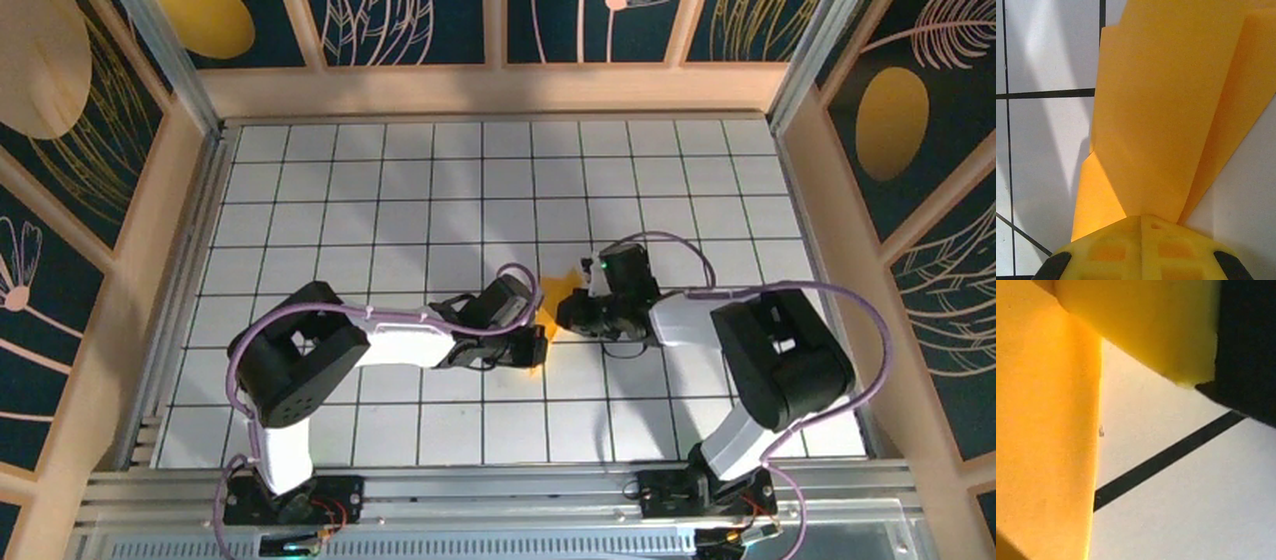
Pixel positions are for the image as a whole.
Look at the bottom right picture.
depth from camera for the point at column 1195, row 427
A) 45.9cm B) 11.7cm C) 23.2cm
B) 11.7cm
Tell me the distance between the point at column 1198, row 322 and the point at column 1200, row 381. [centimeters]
0.8cm
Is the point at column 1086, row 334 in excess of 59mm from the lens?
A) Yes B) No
A) Yes
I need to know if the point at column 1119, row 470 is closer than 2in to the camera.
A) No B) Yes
A) No
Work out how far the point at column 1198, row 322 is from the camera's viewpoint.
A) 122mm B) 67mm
B) 67mm
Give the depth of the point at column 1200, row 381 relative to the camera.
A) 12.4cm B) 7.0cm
B) 7.0cm
